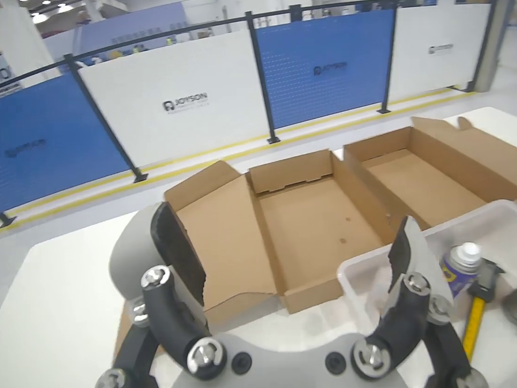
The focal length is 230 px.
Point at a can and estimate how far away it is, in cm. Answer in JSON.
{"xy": [459, 264], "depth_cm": 26.0}
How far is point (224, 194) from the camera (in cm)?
49.5
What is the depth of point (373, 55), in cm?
233.5
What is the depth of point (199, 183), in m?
0.51
